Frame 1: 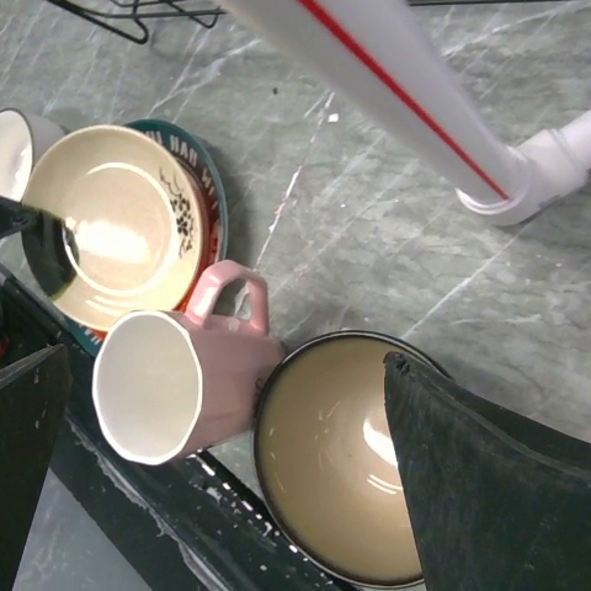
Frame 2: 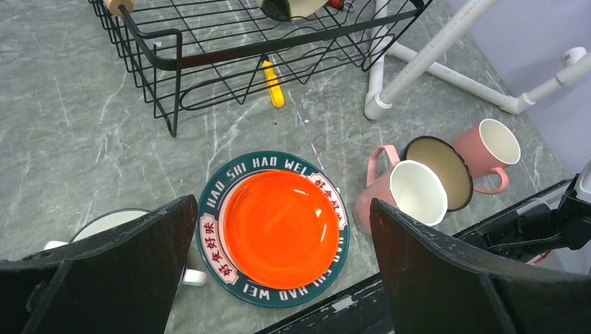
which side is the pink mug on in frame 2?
Right.

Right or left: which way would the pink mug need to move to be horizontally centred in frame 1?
Right.

